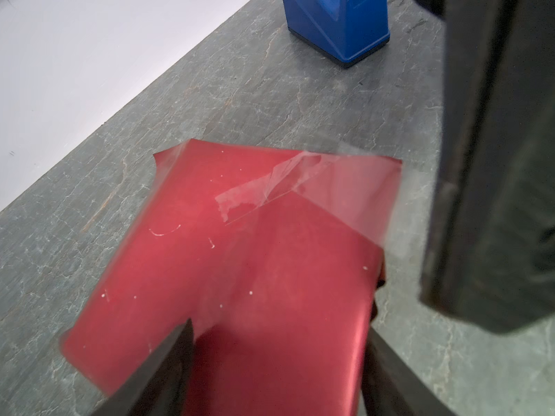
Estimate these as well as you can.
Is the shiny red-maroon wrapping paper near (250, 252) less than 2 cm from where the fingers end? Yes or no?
no
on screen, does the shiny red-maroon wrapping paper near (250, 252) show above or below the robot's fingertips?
above
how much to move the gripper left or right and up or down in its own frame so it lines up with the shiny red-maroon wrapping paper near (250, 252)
0.7 cm left and 2.1 cm up
